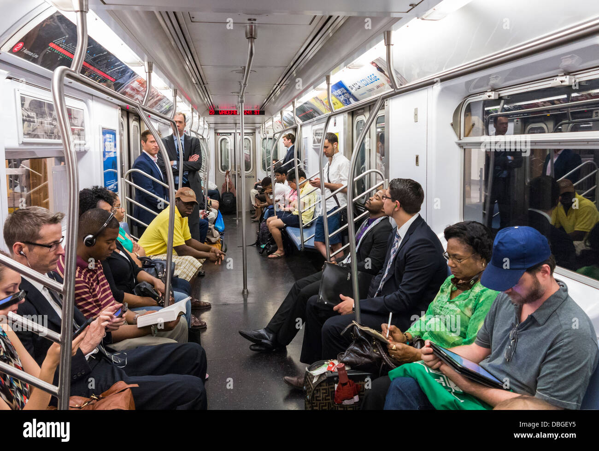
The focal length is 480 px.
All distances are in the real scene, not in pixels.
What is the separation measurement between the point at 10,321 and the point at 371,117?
80.3 inches

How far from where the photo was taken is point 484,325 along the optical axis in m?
2.24

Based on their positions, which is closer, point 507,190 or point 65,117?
point 65,117

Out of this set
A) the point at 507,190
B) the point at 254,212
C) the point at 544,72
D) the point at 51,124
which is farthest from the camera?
the point at 254,212

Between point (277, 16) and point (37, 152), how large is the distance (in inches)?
89.3

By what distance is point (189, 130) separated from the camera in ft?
29.5

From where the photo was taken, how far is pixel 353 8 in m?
2.39

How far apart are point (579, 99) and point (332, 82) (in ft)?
12.6

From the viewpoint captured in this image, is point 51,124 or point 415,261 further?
point 51,124

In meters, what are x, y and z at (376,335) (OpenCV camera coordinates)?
(0.38, 0.54, 2.41)

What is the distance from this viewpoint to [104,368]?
2297mm

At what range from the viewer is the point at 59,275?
2.49 m

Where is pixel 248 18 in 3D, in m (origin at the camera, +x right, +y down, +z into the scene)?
(-0.33, -1.34, 3.13)

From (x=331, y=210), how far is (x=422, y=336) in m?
3.91

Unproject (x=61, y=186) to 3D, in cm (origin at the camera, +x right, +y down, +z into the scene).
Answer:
(-229, -38, 466)

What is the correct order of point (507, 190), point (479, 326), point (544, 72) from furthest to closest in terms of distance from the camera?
point (507, 190) → point (544, 72) → point (479, 326)

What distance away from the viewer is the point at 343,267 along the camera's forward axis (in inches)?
135

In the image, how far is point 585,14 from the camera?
222 centimetres

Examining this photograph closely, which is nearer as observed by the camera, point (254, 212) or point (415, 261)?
point (415, 261)

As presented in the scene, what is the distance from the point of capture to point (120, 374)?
230 cm

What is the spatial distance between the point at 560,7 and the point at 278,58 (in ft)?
9.50

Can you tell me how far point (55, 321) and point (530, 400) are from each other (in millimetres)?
1902

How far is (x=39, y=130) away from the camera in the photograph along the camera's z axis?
12.5 feet
